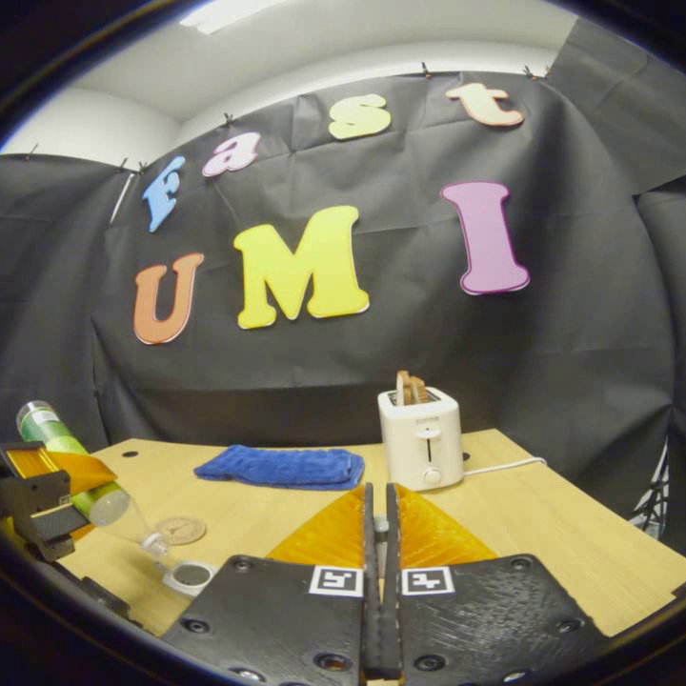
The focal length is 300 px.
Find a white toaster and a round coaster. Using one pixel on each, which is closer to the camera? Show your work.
White toaster: pixel (420, 427), depth ~ 43.5 cm
Round coaster: pixel (183, 530), depth ~ 30.6 cm
Comparison: 30.6 < 43.5
Answer: round coaster
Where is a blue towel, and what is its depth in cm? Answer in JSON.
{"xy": [318, 470], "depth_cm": 52.5}
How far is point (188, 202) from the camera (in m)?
0.777
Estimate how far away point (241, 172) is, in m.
0.754
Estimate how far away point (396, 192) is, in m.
0.665
